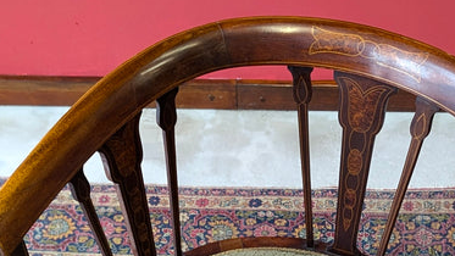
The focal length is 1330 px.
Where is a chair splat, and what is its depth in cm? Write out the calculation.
Pixel: (355, 152)
Opposite edges: (345, 255), (365, 77)
Size in pixels = √((365 - 345)² + (255 - 77)²) = 179 px
Real size ≈ 22.6 cm
Distance = focal length × real size / size in pixels = 1330 × 22.6 / 179 = 167.9 cm
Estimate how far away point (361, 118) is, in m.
1.665
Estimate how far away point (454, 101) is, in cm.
158.3
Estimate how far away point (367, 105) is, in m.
1.655
